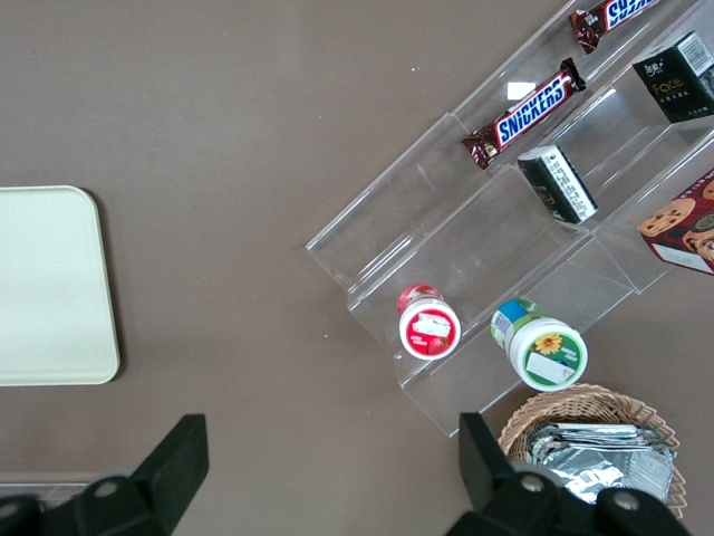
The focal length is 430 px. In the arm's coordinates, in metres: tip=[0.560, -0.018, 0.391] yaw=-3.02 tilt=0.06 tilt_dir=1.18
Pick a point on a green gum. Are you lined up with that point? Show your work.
Green gum: at (541, 347)
Going straight down, the gripper lands at: (364, 254)
Gap right in the image ≈ 0.138 m
Gap up in the image ≈ -0.039 m
Image right, in the arm's axes = (cos(yaw), sin(yaw)) = (cos(-3.02), sin(-3.02)) = (-0.993, -0.121)
Image up, in the arm's axes = (-sin(yaw), cos(yaw)) = (0.121, -0.993)
Move = gap right × image right + gap up × image up = 0.138 × (-0.993, -0.121) + (-0.039) × (0.121, -0.993) = (-0.142, 0.022) m
Target = tip + move = (0.560, -0.018) + (-0.142, 0.022) = (0.418, 0.004) m
Distance to move = √((-0.142)² + 0.022²) = 0.144 m
Lined up (within 0.02 m)? 0.144 ≥ 0.02, so no
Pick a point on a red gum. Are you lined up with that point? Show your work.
Red gum: at (430, 324)
Going straight down, the gripper lands at: (364, 254)
Gap right in the image ≈ 0.062 m
Gap up in the image ≈ -0.039 m
Image right, in the arm's axes = (cos(yaw), sin(yaw)) = (cos(-3.02), sin(-3.02)) = (-0.993, -0.121)
Image up, in the arm's axes = (-sin(yaw), cos(yaw)) = (0.121, -0.993)
Move = gap right × image right + gap up × image up = 0.062 × (-0.993, -0.121) + (-0.039) × (0.121, -0.993) = (-0.066, 0.031) m
Target = tip + move = (0.560, -0.018) + (-0.066, 0.031) = (0.494, 0.013) m
Distance to move = √((-0.066)² + 0.031²) = 0.073 m
Lined up (within 0.02 m)? 0.073 ≥ 0.02, so no
